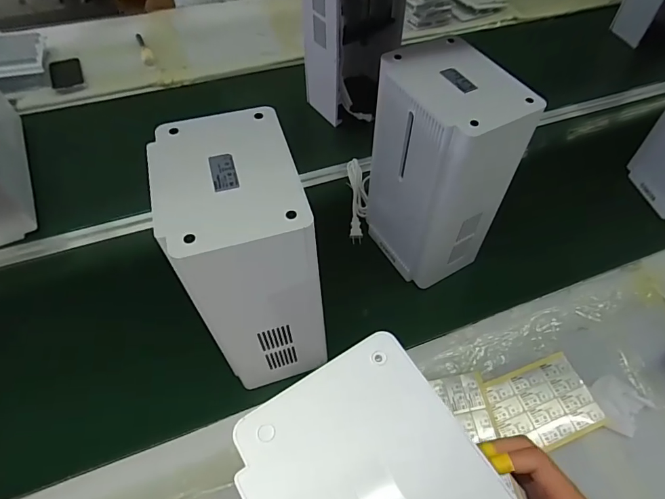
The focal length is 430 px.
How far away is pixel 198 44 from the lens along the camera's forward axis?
123.0cm

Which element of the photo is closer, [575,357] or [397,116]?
[397,116]

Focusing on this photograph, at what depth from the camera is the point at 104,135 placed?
1.11 meters

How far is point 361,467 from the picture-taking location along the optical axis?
0.28m

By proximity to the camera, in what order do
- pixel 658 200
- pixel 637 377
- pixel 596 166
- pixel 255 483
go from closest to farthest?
pixel 255 483 → pixel 637 377 → pixel 658 200 → pixel 596 166

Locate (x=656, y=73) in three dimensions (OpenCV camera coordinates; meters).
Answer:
(1.078, -0.586, 1.356)

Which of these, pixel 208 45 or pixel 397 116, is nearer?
pixel 397 116

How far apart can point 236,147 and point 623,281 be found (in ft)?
2.34

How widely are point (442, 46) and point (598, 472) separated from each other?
2.114 feet

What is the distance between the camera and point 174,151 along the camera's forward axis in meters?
0.48

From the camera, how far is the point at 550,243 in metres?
1.19

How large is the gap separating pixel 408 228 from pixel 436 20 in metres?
0.87

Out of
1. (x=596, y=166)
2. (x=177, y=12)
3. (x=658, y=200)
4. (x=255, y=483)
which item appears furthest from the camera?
(x=177, y=12)

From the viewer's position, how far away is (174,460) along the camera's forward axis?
23.31 inches

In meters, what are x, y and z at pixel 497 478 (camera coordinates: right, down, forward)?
(0.108, 0.150, 0.275)

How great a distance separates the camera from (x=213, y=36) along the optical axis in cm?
125.8

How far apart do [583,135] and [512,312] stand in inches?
25.75

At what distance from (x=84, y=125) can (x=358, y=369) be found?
1.06m

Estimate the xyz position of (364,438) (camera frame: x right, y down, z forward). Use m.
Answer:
(0.022, 0.128, 0.293)

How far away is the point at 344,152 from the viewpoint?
3.455 ft

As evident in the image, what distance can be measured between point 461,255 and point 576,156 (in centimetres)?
61.1

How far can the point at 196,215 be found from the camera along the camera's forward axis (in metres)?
0.42

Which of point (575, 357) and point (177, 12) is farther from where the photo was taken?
point (177, 12)
